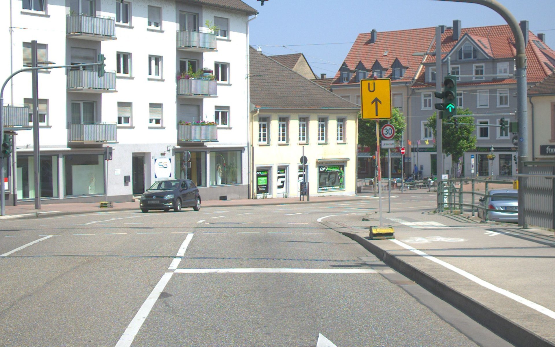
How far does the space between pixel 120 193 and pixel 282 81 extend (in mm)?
20853

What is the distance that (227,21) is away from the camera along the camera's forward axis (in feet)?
209

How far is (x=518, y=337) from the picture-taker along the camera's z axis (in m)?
8.41

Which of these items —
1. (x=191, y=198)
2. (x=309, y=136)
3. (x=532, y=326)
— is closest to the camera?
(x=532, y=326)

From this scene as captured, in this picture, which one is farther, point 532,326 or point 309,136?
point 309,136

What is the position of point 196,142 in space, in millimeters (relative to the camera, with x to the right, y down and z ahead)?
(-4886, -1656, 60806)

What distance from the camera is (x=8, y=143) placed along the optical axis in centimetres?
3837

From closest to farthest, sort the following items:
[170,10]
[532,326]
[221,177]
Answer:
1. [532,326]
2. [170,10]
3. [221,177]

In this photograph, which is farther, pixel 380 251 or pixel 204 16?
pixel 204 16

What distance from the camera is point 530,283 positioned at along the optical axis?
445 inches

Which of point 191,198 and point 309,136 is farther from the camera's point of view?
point 309,136

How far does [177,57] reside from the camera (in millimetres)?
59140

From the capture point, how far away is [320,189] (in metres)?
72.1

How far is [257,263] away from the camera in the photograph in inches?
596

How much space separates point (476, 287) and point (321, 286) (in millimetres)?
2009

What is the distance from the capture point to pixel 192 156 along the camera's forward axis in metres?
68.6

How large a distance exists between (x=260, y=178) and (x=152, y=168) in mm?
10494

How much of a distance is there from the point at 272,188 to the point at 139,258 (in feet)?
171

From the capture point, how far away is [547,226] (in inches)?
721

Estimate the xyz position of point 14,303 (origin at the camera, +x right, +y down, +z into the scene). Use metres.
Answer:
(-2.82, 1.43, 10.70)

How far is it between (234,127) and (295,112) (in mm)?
6814

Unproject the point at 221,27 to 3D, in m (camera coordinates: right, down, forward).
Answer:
(-3.42, -8.97, 62.72)

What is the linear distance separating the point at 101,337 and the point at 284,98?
6139 cm
